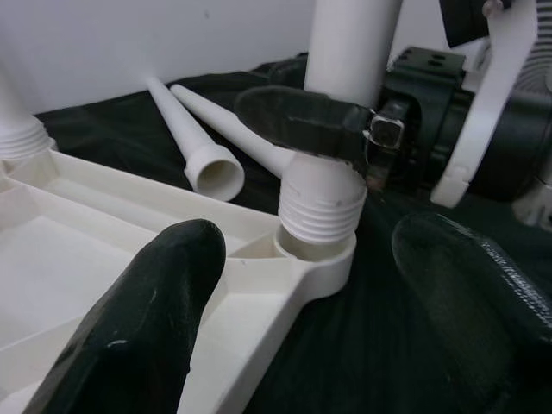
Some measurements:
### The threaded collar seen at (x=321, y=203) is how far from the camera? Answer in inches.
approximately 8.2 in

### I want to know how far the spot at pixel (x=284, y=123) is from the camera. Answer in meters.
approximately 0.143 m

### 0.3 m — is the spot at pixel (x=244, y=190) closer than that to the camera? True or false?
false

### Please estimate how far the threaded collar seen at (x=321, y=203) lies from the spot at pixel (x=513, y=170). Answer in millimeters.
approximately 103 mm

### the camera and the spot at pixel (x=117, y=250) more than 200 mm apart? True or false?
true

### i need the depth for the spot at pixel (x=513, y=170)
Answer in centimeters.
approximately 12.4 cm

